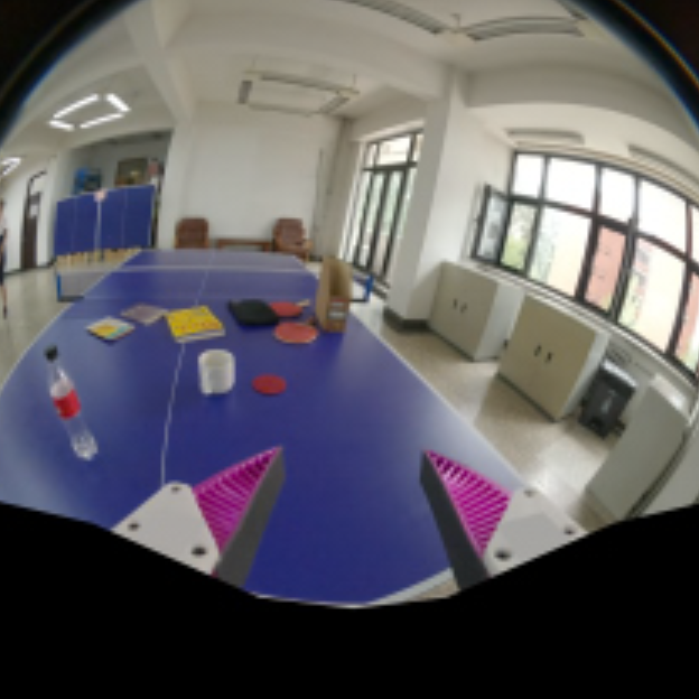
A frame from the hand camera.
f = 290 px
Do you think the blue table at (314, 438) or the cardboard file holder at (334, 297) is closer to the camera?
The blue table is nearer.
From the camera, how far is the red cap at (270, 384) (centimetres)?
Close to 76.9 centimetres.
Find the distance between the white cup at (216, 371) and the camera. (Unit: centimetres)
I'd say 64.6 centimetres.
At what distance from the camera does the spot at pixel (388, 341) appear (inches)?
128.0 inches from the camera.
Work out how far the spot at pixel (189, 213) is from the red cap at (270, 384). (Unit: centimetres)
Close to 624.5 centimetres.
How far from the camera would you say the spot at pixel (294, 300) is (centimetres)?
About 145.1 centimetres from the camera.
